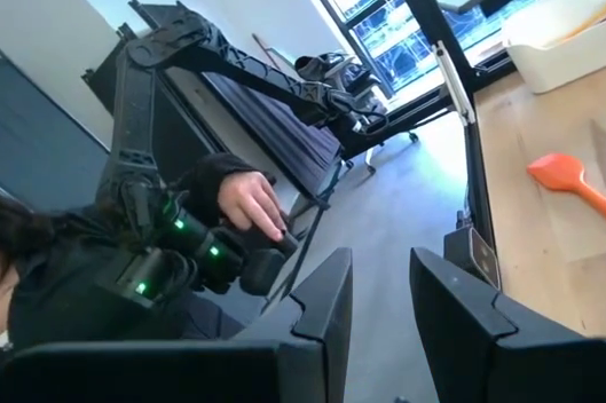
Whether the orange spatula at 556,170 is to the gripper's right.
yes
Along the gripper's pointing direction, how far is the fingertip plane from the orange spatula at 556,170? (Unit: centimetres) Round it. Tell me briefly.
I'd say 25 cm.
